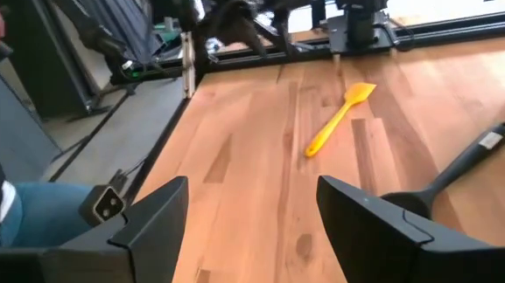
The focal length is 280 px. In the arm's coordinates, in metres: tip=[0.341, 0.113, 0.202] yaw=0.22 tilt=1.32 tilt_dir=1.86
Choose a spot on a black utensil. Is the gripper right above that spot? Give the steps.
Black utensil: pixel (452, 174)
Where the gripper would land: below the picture
Offset right in the picture ≈ 0.193 m
Offset up in the picture ≈ 0.153 m
Picture right, in the arm's axes = (cos(yaw), sin(yaw)) = (cos(0.22), sin(0.22)) = (0.976, 0.218)
Picture up, in the arm's axes = (-sin(yaw), cos(yaw)) = (-0.218, 0.976)
Move = offset right * picture right + offset up * picture up = 0.193 * (0.976, 0.218) + 0.153 * (-0.218, 0.976) = (0.155, 0.191) m
Goal = tip + move = (0.341, 0.113) + (0.155, 0.191) = (0.496, 0.304) m
Distance to move = sqrt(0.155^2 + 0.191^2) = 0.246 m
Lined up (within 0.02 m)? 0.246 >= 0.02, so no
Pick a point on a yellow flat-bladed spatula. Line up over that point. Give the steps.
Yellow flat-bladed spatula: pixel (340, 116)
Where the gripper would land: below the picture
Offset right in the picture ≈ 0.121 m
Offset up in the picture ≈ 0.311 m
Picture right, in the arm's axes = (cos(yaw), sin(yaw)) = (cos(0.22), sin(0.22)) = (0.976, 0.218)
Picture up, in the arm's axes = (-sin(yaw), cos(yaw)) = (-0.218, 0.976)
Move = offset right * picture right + offset up * picture up = 0.121 * (0.976, 0.218) + 0.311 * (-0.218, 0.976) = (0.050, 0.330) m
Goal = tip + move = (0.341, 0.113) + (0.050, 0.330) = (0.391, 0.443) m
Distance to move = sqrt(0.050^2 + 0.330^2) = 0.334 m
Lined up already (within 0.02 m)? 0.334 >= 0.02, so no
